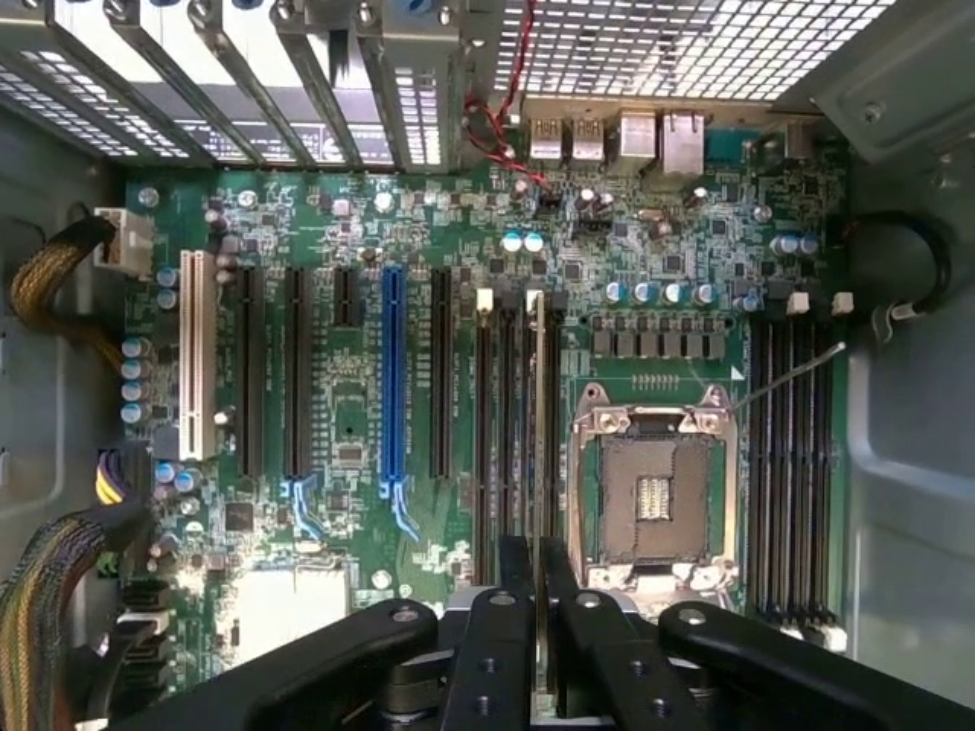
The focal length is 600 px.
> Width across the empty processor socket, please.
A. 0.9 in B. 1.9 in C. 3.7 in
B
